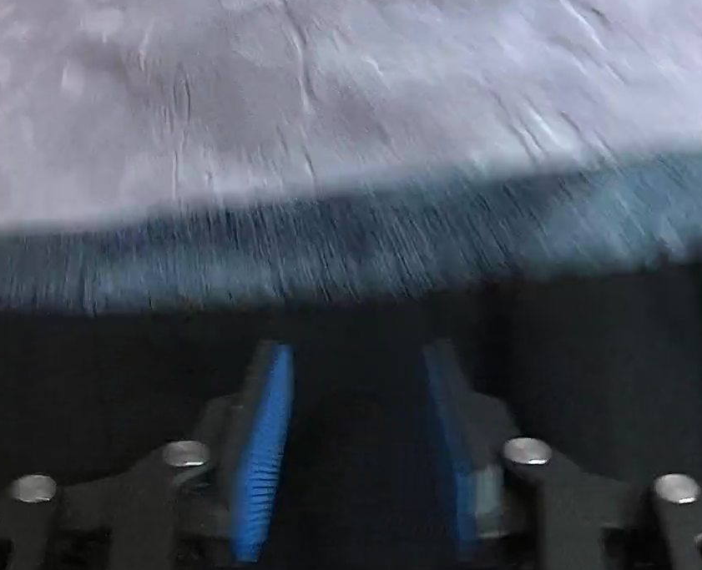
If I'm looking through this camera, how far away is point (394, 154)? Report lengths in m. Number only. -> 0.190
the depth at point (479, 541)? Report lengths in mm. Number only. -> 68
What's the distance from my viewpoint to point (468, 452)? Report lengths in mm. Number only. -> 82
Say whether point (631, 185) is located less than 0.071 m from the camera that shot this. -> no
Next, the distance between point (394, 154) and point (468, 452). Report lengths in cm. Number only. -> 13.3
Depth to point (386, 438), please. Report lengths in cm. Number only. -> 15.9
